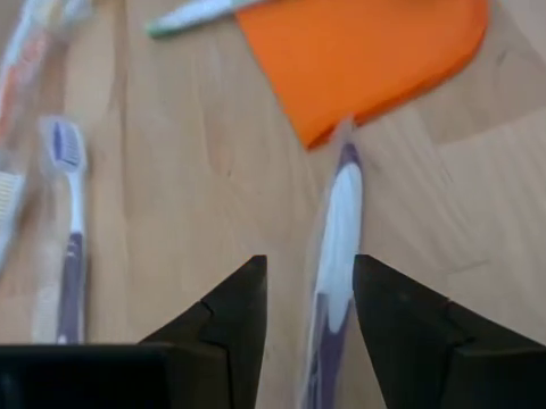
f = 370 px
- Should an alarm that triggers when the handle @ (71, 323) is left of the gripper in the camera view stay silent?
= no
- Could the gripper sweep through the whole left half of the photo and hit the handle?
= yes
